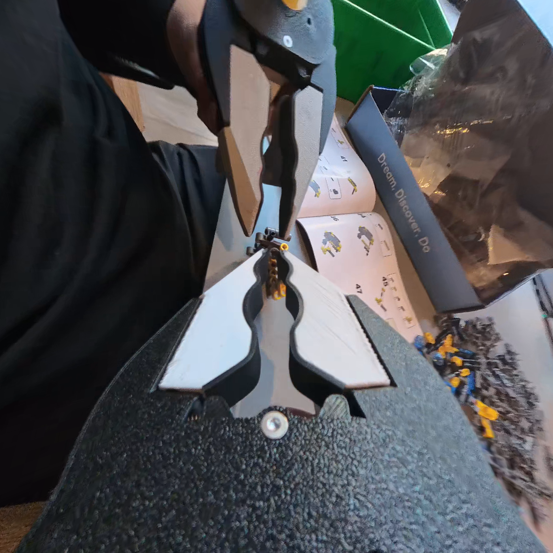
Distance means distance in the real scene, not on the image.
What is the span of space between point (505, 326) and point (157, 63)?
1.875 feet

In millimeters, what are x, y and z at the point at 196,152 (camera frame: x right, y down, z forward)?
(-116, -180, 337)

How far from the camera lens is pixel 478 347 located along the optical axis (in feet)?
1.04

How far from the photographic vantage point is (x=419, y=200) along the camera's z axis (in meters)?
0.30

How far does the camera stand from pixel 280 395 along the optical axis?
0.692 feet

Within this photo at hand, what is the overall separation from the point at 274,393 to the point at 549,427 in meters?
0.43

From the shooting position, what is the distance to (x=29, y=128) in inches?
4.68

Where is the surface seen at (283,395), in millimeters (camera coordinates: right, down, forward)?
(6, 109, 212)

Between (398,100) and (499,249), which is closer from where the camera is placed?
(499,249)

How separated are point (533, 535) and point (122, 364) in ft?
0.73

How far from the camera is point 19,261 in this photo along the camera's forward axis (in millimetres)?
114

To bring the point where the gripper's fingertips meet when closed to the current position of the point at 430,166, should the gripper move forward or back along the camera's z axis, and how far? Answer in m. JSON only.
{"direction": "forward", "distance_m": 0.152}

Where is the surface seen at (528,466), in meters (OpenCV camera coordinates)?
(0.304, 0.229, 0.280)

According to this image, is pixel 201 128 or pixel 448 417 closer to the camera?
pixel 448 417

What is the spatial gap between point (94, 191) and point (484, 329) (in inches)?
18.19

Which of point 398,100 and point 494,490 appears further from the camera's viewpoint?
point 398,100

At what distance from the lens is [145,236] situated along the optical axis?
0.599 ft

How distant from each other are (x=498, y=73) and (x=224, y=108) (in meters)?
0.32

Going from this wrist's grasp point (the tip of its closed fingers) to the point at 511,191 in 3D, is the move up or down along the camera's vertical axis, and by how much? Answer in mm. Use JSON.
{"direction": "up", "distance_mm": 102}

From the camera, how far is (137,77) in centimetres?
29.3

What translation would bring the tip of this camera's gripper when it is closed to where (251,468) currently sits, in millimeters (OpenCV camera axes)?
(-4, 51, -108)

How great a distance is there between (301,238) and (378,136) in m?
0.19

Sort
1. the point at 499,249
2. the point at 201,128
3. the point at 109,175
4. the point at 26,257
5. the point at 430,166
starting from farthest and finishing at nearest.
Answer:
the point at 201,128 > the point at 430,166 > the point at 499,249 > the point at 109,175 > the point at 26,257

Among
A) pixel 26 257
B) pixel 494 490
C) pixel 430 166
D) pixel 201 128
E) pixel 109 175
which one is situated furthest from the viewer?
pixel 201 128

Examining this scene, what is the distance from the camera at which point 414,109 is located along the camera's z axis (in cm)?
30.4

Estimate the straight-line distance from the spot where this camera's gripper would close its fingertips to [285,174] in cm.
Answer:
6.0

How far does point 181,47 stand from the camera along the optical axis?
17.4cm
